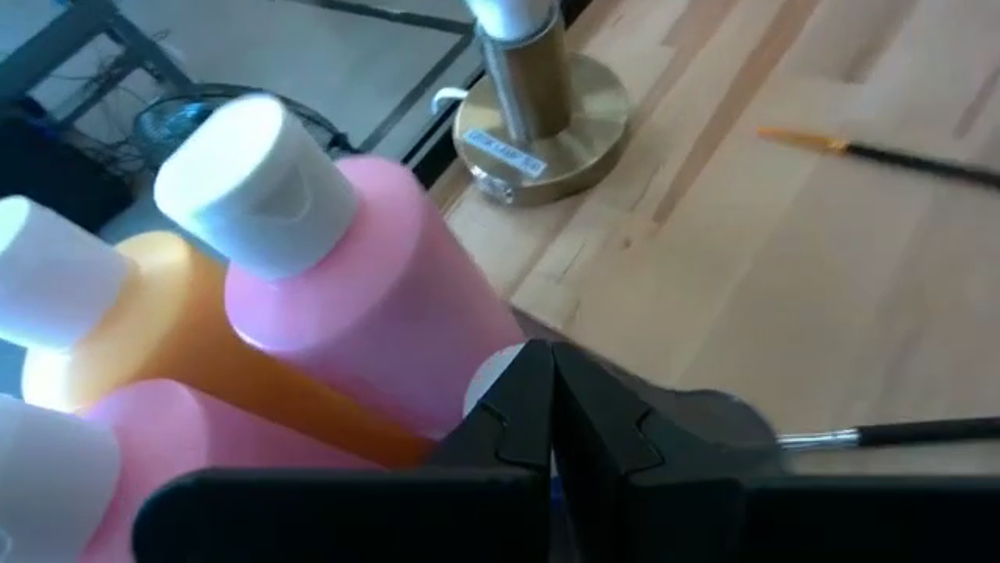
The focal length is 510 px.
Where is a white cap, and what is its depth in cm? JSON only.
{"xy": [255, 190], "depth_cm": 8.1}
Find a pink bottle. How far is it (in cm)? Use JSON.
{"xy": [363, 299], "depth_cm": 9.8}
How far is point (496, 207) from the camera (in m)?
0.285
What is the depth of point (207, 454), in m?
0.088
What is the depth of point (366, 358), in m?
0.104
